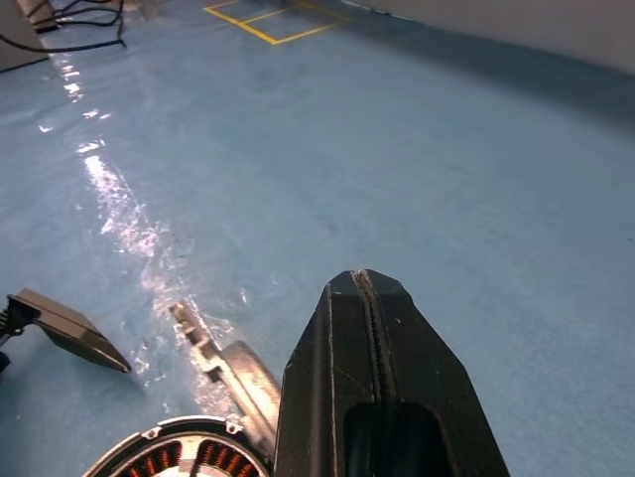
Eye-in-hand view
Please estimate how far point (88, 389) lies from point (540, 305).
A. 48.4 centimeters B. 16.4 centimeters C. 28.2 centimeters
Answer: C
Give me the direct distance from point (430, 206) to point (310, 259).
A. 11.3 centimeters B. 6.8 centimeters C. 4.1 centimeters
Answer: A
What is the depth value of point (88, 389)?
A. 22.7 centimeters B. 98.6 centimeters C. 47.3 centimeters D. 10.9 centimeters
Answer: A
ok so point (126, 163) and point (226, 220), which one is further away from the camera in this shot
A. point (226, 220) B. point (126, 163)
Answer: B
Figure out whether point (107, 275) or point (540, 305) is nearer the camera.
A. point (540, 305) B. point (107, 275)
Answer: A
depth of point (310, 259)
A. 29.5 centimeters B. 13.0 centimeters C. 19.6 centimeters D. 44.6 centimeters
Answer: A
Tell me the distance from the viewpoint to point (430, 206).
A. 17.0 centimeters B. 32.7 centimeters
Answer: B
